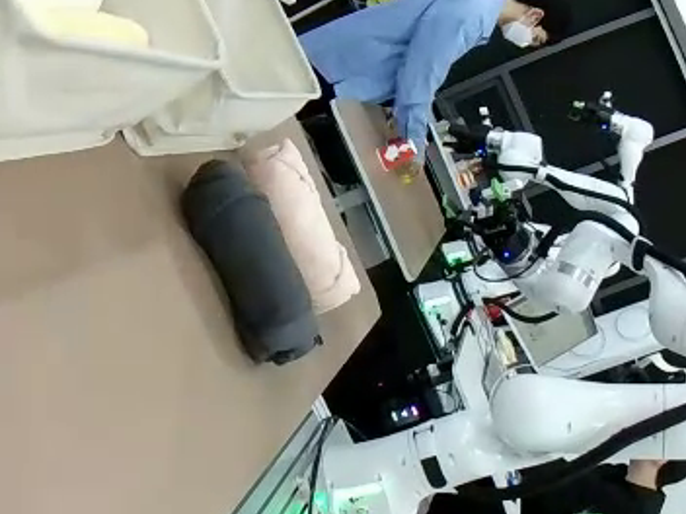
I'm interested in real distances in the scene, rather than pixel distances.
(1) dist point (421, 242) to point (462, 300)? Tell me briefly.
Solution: Point (421, 242) and point (462, 300) are 25 centimeters apart.
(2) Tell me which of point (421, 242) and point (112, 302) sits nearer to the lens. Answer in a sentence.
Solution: Of point (421, 242) and point (112, 302), nearest the camera position is point (112, 302).
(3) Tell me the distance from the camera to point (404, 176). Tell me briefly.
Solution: The camera is separated from point (404, 176) by 251 centimeters.
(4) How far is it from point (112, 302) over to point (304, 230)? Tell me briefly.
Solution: From point (112, 302) to point (304, 230) it is 36 centimeters.
